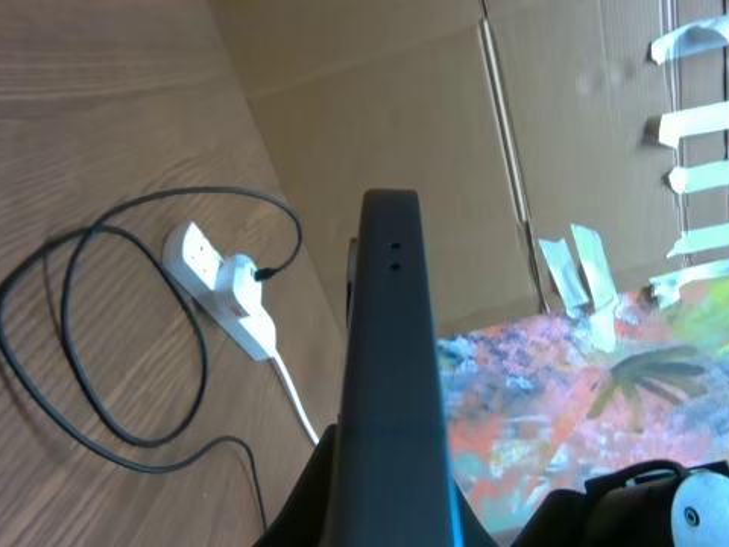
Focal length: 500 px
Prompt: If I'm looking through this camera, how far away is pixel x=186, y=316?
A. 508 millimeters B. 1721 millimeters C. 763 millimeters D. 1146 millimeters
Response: A

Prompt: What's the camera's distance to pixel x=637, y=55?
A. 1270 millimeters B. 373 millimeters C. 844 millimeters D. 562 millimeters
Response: C

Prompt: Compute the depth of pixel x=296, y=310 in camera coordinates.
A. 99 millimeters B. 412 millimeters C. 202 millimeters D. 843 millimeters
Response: D

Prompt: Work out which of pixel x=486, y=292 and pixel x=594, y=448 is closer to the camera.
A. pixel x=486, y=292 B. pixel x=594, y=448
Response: A

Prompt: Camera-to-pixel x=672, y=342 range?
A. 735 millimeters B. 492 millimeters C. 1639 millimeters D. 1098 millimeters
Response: D

